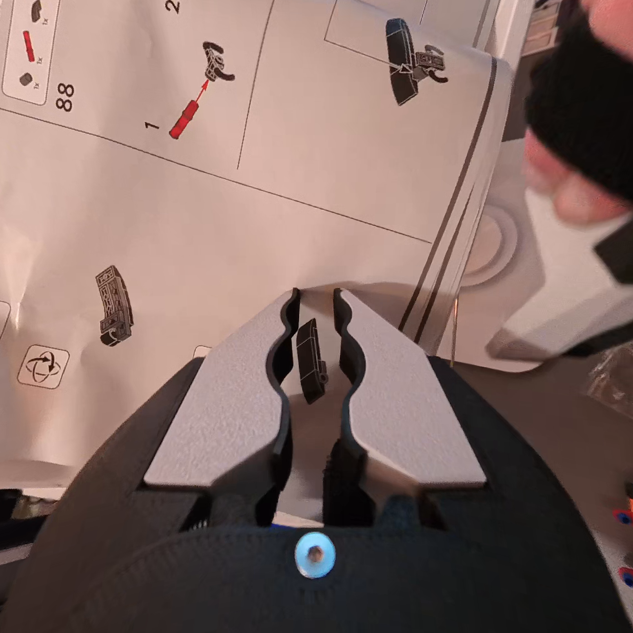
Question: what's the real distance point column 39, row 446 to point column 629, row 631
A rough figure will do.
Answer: 7 inches.

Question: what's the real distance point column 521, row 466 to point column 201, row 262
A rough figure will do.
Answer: 5 inches.

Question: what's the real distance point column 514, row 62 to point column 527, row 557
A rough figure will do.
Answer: 8 inches.

